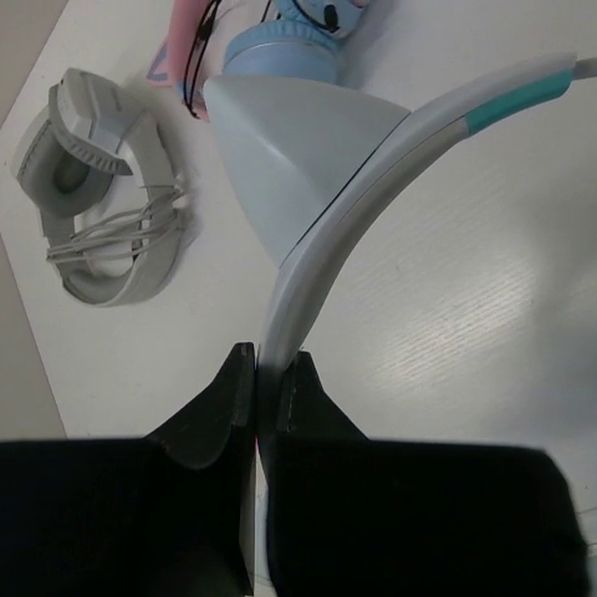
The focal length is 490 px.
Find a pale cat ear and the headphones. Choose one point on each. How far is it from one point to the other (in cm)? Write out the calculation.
Pale cat ear: pixel (296, 137), depth ≈ 11.6 cm
Headphones: pixel (93, 136), depth ≈ 42.3 cm
Difference across the image ≈ 20.5 cm
Depth difference = 42.3 − 11.6 = 30.7 cm
Total distance = √(difference across the image² + depth difference²) = √(20.5² + 30.7²) = 36.9 cm
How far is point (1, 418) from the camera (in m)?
0.577
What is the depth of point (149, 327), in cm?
51.0
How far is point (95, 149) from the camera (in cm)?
43.0
